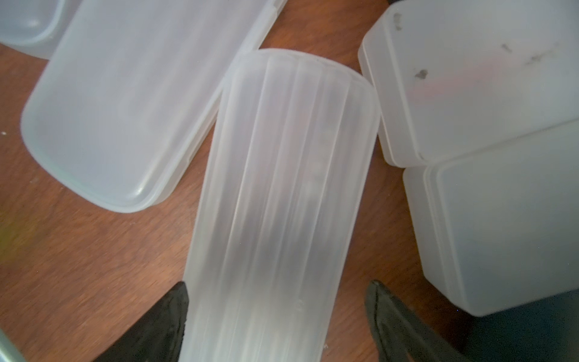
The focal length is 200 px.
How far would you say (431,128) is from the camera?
94mm

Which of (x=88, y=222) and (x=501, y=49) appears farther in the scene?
(x=88, y=222)

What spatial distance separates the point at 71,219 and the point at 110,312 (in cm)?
5.5

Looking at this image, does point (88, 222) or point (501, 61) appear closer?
point (501, 61)

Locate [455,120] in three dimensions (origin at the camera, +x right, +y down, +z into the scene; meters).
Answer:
(0.082, -0.025, 0.095)

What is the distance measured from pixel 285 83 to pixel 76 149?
112 millimetres

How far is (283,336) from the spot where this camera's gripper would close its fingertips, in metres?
0.034

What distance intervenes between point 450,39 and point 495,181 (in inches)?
2.58

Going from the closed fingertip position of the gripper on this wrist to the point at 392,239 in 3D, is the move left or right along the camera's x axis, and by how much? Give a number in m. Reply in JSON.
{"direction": "right", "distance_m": 0.064}

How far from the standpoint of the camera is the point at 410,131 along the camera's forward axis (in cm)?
9.3

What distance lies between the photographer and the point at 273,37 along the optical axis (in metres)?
0.111

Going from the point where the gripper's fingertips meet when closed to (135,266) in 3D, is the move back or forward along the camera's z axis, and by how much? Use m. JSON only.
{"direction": "forward", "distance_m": 0.021}

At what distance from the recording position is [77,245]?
11.5 centimetres

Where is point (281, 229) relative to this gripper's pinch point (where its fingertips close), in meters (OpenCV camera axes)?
(0.000, -0.026, 0.011)

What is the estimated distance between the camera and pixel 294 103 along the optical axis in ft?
0.332

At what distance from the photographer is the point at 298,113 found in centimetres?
10.2

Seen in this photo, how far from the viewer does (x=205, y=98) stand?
0.105 m

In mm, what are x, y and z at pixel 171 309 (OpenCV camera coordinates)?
(-40, 46, 76)

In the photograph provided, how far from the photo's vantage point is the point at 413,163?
3.83 inches

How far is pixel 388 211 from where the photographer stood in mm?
114

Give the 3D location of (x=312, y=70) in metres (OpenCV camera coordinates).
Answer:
(0.016, -0.048, 0.098)

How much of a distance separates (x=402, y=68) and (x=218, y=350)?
0.161m

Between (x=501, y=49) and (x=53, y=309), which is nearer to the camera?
(x=501, y=49)

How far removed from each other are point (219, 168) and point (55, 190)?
9.5 cm

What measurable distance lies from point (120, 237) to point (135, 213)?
0.016 metres
